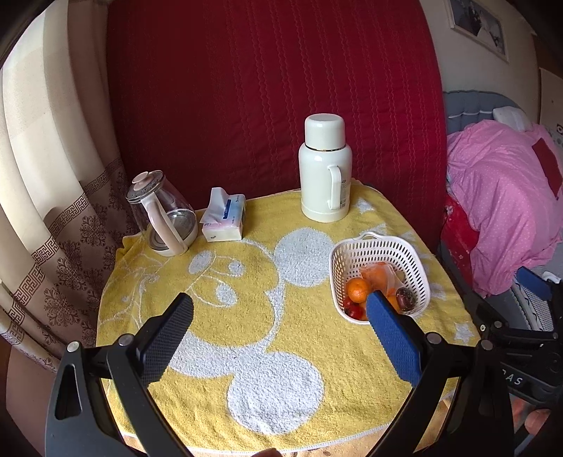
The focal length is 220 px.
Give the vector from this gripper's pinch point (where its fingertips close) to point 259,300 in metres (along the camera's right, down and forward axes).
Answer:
(-0.036, 0.094, 0.263)

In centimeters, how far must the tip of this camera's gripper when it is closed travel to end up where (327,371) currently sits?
24.8

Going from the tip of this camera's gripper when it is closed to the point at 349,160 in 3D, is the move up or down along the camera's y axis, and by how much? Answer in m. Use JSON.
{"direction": "up", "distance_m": 0.190}

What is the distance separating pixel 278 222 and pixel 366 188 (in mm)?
289

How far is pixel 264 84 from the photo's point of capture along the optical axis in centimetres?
77.1

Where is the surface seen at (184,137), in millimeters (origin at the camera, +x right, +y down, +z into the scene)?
(-431, -429, 856)

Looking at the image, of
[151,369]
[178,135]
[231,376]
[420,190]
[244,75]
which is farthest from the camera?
[420,190]

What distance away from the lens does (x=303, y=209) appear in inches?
21.84

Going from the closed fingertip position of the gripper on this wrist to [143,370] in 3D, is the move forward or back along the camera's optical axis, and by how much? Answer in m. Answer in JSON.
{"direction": "back", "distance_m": 0.072}

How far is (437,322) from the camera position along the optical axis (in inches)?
11.54

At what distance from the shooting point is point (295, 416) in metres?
0.230

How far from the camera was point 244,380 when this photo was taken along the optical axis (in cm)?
28.4

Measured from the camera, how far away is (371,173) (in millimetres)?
958

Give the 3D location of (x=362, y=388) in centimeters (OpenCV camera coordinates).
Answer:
(12.7, 23.9, 24.8)

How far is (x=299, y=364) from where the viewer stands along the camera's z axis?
29.7 cm

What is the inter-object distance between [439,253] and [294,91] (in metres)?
1.303

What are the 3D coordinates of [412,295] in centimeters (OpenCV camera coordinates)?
(21.7, 10.4, 29.5)

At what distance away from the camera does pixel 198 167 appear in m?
0.929

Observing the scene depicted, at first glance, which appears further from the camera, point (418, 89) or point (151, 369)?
point (418, 89)

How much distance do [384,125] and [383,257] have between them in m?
0.790

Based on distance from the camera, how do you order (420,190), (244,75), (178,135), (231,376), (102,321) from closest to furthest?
1. (231,376)
2. (102,321)
3. (244,75)
4. (178,135)
5. (420,190)

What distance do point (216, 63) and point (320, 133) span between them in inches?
27.85

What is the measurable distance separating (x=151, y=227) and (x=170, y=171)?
0.560 meters

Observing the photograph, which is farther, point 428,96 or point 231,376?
point 428,96

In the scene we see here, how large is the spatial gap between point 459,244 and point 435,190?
1.168ft

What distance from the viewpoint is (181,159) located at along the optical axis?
2.963 ft

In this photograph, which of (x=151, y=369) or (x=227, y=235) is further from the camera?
(x=227, y=235)
